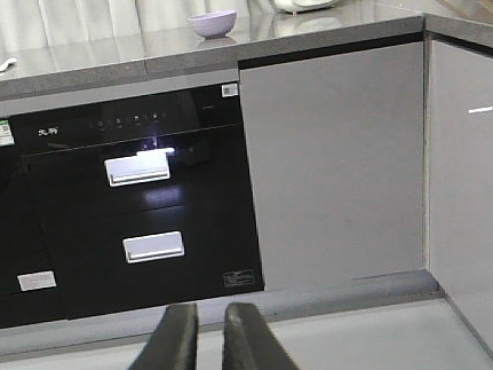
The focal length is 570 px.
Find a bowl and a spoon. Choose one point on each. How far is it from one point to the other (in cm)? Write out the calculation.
Bowl: pixel (213, 24), depth ≈ 148.0 cm
Spoon: pixel (7, 64), depth ≈ 157.4 cm
Gap in the image plane ≈ 57.3 cm
Depth gap = 157.4 − 148.0 = 9.4 cm
Total distance = √(gap in the image plane² + depth gap²) = √(57.3² + 9.4²) = 58.1 cm
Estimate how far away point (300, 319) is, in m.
1.67
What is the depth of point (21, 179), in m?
1.49
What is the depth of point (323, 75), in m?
1.41
